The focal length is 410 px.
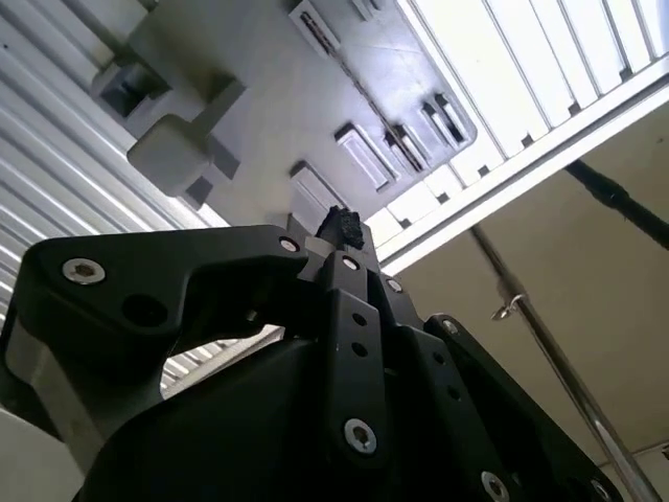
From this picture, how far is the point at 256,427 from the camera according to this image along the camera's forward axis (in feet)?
0.210

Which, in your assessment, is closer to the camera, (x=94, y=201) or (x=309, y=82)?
(x=309, y=82)

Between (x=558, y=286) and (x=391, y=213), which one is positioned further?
(x=558, y=286)

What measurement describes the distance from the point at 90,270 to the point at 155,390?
0.023m

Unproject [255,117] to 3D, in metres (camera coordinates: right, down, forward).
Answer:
(-0.059, -0.100, 0.312)

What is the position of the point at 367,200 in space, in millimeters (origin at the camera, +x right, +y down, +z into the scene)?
(29, -42, 349)

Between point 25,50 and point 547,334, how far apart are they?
0.548 meters

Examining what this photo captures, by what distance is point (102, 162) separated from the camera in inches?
13.19

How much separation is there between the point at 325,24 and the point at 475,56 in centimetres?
11.5

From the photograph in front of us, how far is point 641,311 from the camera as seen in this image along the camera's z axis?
58.68 inches

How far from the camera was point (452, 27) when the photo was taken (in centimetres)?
28.8

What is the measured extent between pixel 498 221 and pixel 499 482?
1.310 m

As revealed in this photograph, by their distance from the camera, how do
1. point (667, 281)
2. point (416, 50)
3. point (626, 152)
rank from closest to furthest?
point (416, 50) < point (626, 152) < point (667, 281)

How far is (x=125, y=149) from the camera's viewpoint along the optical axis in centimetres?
33.0

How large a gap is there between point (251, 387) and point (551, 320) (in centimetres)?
167.8

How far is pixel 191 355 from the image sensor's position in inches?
17.98

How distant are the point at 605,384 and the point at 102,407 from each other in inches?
83.23

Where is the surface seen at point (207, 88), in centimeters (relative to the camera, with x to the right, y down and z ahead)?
(-9.2, -11.8, 30.0)

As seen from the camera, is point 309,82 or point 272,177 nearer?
point 309,82

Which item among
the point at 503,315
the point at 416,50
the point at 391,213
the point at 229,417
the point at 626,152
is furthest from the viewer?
the point at 626,152

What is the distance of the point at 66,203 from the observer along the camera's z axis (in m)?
0.353

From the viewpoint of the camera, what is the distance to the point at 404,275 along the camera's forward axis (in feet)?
4.589

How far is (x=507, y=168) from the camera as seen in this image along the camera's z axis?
348 millimetres
